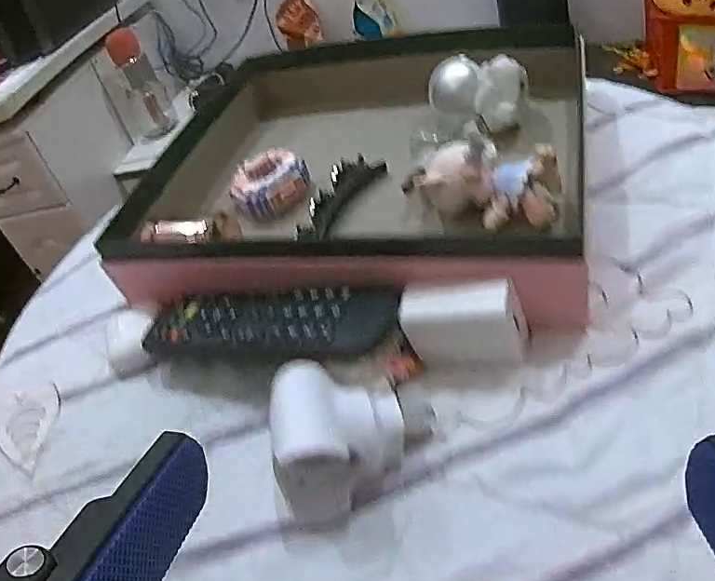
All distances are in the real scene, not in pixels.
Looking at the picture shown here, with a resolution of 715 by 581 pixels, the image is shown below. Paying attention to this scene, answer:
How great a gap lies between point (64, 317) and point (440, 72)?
31.7cm

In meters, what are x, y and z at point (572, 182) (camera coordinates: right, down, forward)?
(0.128, -0.065, 0.324)

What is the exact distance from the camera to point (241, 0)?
3.949ft

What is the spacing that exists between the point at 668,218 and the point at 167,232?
0.949 feet

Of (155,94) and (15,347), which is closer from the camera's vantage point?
(15,347)

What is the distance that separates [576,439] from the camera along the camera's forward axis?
0.219 m

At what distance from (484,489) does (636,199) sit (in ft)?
0.628

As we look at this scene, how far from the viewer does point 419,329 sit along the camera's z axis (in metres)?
0.251

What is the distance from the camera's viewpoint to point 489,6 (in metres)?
1.088

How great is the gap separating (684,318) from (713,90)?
87.4 cm

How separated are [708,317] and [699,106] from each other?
81.8cm

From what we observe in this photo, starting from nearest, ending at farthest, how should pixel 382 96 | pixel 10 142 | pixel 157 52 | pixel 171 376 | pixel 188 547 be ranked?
1. pixel 188 547
2. pixel 171 376
3. pixel 382 96
4. pixel 10 142
5. pixel 157 52

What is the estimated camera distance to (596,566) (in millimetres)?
181

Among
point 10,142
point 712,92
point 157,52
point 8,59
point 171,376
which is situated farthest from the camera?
point 157,52

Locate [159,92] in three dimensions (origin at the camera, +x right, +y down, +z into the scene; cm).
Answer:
(-44.7, -42.6, 116.3)

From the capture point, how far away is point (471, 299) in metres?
0.241

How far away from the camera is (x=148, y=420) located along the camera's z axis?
29.4 centimetres

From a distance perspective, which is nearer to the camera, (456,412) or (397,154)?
(456,412)

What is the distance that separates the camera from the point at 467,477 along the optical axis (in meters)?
0.224

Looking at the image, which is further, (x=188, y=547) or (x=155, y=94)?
(x=155, y=94)

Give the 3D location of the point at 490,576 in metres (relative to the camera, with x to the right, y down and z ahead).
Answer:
(0.046, 0.108, 0.192)

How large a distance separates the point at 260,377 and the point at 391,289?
86 millimetres

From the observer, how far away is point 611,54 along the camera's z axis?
3.368 feet
